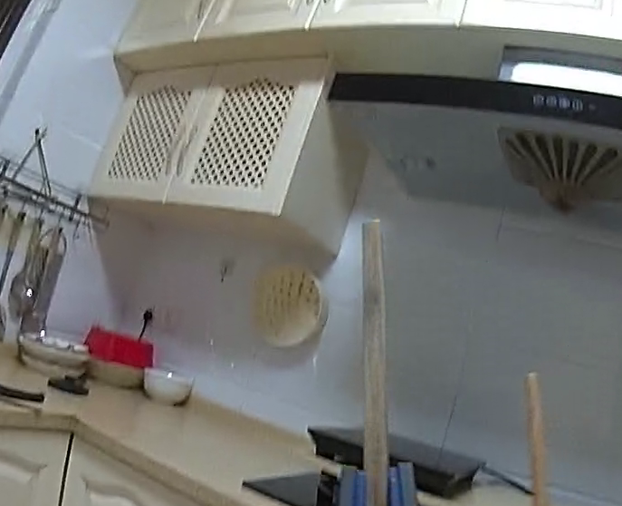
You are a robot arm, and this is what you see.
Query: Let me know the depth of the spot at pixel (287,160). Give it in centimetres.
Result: About 132.1 centimetres
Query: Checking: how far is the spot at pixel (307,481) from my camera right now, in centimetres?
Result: About 104.3 centimetres
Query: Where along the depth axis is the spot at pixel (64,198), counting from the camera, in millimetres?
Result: About 1611 millimetres
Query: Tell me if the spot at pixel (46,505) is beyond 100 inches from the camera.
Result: No
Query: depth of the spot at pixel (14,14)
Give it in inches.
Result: About 56.6 inches
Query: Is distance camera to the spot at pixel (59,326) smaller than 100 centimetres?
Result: No
